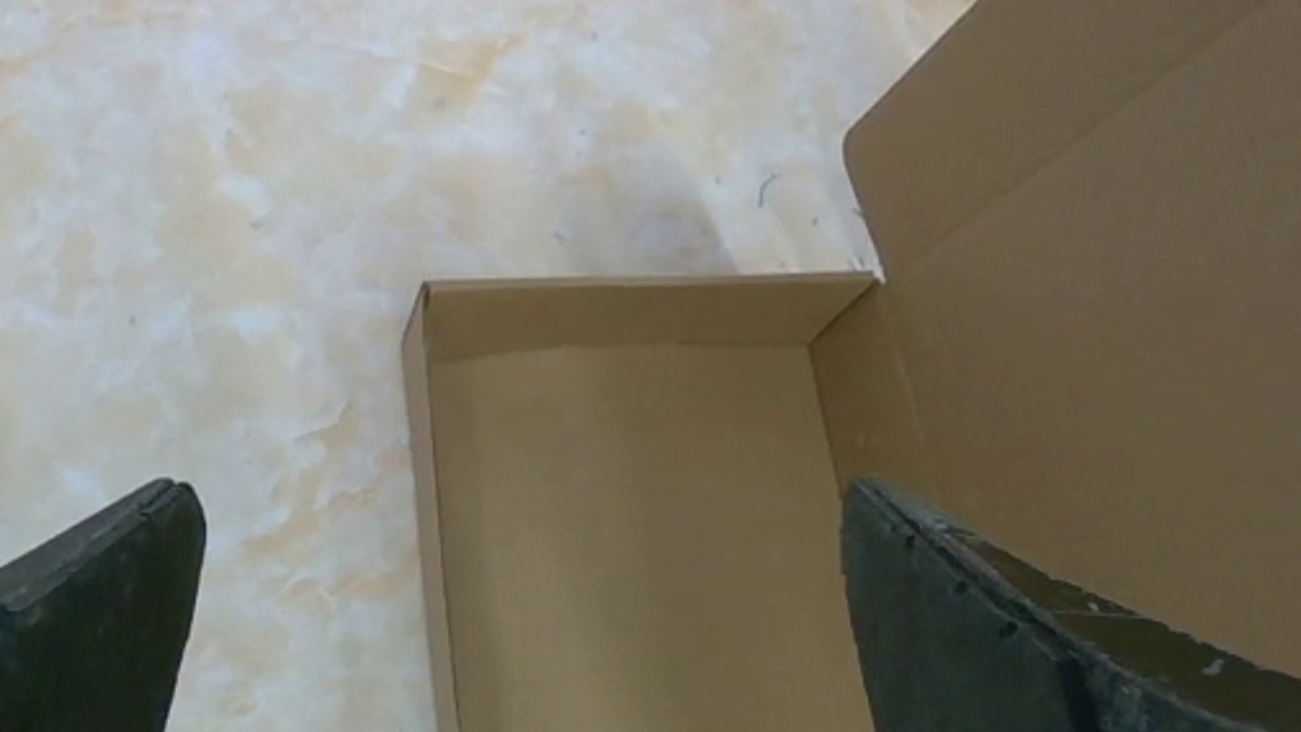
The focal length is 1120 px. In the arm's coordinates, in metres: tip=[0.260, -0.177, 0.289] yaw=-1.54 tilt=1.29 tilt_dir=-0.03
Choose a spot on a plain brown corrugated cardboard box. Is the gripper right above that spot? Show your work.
Plain brown corrugated cardboard box: pixel (1209, 359)
Where the gripper would land: (372, 725)
Offset right in the picture ≈ 0.206 m
Offset up in the picture ≈ 0.078 m
Picture right, in the arm's axes = (cos(yaw), sin(yaw)) = (cos(-1.54), sin(-1.54)) = (0.031, -1.000)
Picture up, in the arm's axes = (-sin(yaw), cos(yaw)) = (1.000, 0.031)
Move = offset right · picture right + offset up · picture up = 0.206 · (0.031, -1.000) + 0.078 · (1.000, 0.031) = (0.084, -0.204) m
Target = tip + move = (0.260, -0.177) + (0.084, -0.204) = (0.344, -0.381) m
Length of the move = √(0.084² + (-0.204)²) = 0.221 m
Lined up (within 0.02 m)? 0.221 ≥ 0.02, so no
